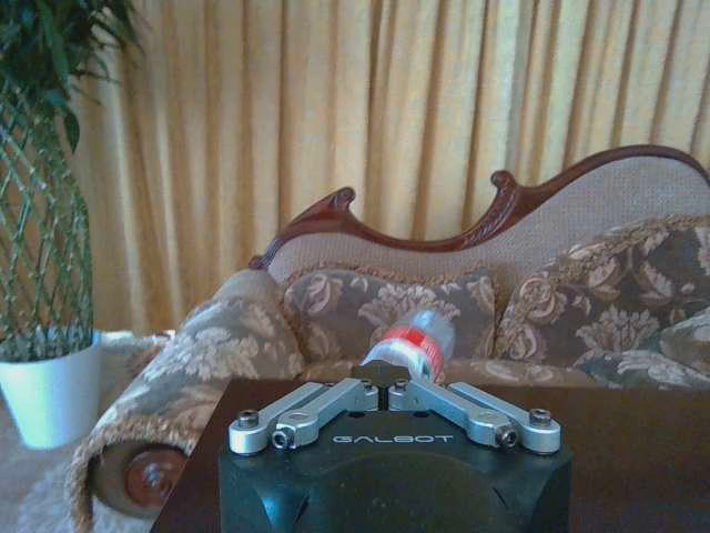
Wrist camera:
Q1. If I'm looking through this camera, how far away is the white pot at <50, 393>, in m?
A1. approximately 1.462 m

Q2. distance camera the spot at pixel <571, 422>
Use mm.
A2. approximately 384 mm

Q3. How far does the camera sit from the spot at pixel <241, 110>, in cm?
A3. approximately 195.7 cm

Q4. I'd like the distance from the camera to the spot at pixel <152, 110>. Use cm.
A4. approximately 194.0 cm

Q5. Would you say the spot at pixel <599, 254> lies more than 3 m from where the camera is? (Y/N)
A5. N

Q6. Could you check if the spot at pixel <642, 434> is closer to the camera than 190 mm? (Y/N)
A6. N

